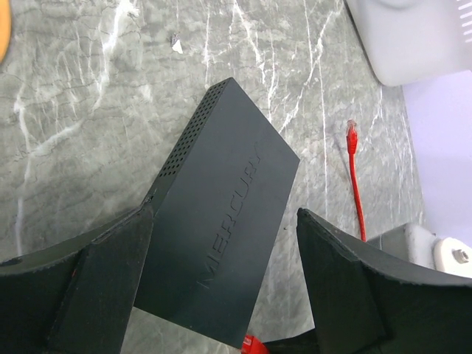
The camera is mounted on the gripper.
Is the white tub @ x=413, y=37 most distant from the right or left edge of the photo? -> Left
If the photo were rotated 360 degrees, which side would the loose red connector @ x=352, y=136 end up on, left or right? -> Right
